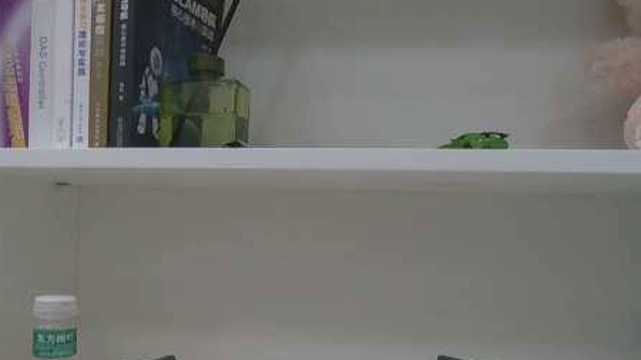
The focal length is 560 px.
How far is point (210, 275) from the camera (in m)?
0.73
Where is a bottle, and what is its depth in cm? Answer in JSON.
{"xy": [205, 108], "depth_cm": 60.0}
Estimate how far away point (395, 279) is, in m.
0.69
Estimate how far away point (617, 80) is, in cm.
55.1
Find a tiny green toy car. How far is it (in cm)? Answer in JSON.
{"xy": [490, 138], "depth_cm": 49.2}
